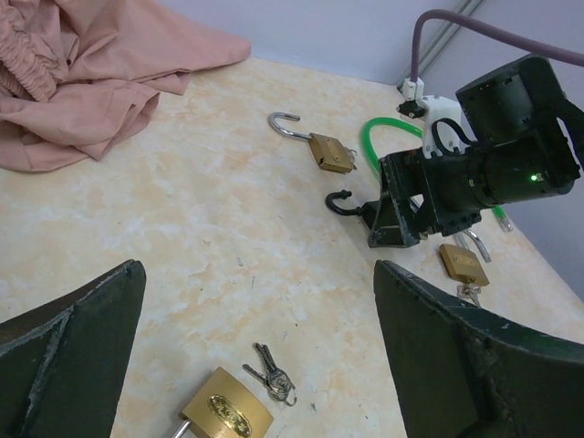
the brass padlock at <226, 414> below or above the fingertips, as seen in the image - Below
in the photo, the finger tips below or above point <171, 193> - Below
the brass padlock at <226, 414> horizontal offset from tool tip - Left by 0.022 metres
